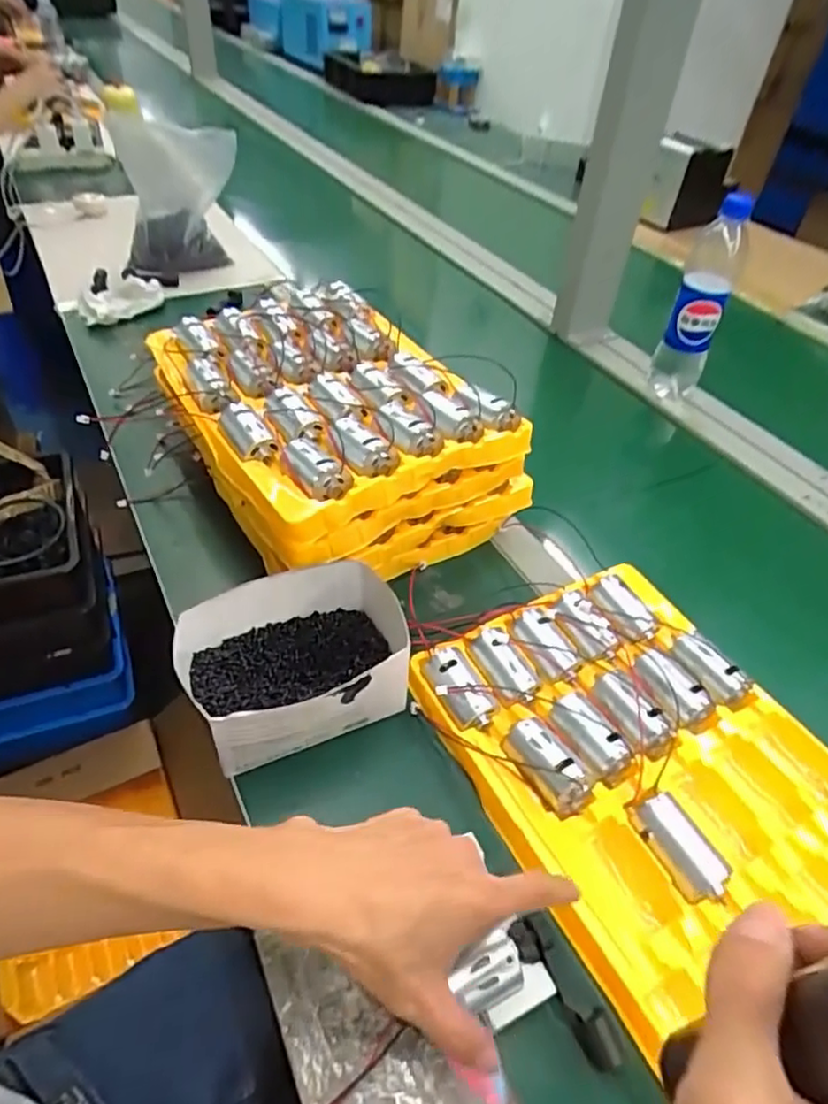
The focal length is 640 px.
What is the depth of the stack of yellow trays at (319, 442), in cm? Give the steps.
Opposite edges: (181, 425), (532, 425)
Real size ≈ 33.9 cm
Apparent size = 532 − 181 = 351 px
Distance = focal length × real size ÷ apparent size = 640 × 33.9 ÷ 351 = 61.8 cm
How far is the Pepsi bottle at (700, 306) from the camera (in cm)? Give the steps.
Opposite edges: (742, 191), (664, 398)
Real size ≈ 27.0 cm
Apparent size = √((742 − 664)² + (398 − 191)²) = 221 px
Distance = focal length × real size ÷ apparent size = 640 × 27.0 ÷ 221 = 78.2 cm
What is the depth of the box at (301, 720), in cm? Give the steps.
Opposite edges: (187, 697), (404, 613)
Real size ≈ 17.0 cm
Apparent size = √((404 − 187)² + (697 − 613)²) = 233 px
Distance = focal length × real size ÷ apparent size = 640 × 17.0 ÷ 233 = 46.7 cm
